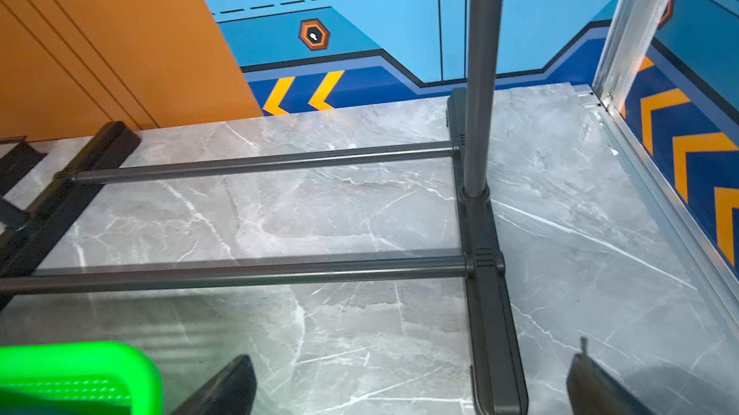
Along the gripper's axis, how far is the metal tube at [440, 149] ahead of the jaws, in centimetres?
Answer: 32.1 centimeters forward.
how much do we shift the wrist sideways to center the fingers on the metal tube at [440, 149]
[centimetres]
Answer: 3.5 centimeters to the right or so.
